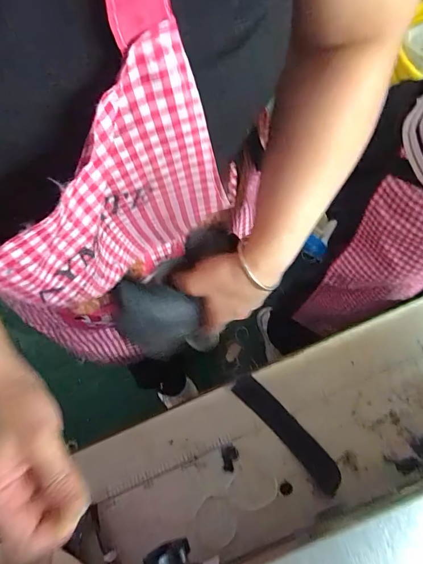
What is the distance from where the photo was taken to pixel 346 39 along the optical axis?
26.0 centimetres

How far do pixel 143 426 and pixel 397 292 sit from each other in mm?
404

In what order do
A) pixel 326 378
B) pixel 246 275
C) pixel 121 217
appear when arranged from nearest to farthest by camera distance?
pixel 121 217 < pixel 246 275 < pixel 326 378

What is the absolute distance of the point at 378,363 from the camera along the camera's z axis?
512 millimetres

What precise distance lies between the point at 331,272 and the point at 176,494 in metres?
0.390

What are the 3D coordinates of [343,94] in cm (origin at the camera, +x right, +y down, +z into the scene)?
(10.0, -14.3, 28.3)

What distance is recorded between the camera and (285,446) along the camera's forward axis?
47.6 centimetres

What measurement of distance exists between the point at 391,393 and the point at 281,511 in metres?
0.209

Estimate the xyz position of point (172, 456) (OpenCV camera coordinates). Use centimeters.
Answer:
(-5.0, 22.4, 47.8)

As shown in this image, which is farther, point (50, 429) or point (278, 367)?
point (278, 367)

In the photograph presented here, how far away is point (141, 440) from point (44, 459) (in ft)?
0.793

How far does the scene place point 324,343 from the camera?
20.78 inches

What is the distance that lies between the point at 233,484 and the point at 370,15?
487 mm

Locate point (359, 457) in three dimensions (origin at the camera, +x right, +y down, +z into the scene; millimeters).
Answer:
(190, 225, 476)

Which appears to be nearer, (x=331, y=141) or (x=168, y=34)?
(x=168, y=34)

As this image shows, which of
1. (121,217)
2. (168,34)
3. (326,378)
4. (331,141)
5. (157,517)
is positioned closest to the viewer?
(168,34)

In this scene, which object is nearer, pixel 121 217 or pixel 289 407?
pixel 121 217

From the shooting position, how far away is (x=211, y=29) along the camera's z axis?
0.180m

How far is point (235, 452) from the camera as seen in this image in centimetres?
47.6

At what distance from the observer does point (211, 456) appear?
477 millimetres

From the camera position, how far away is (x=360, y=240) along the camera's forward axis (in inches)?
21.09

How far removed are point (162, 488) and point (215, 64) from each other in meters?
0.462

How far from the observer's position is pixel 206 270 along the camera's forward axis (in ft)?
1.187
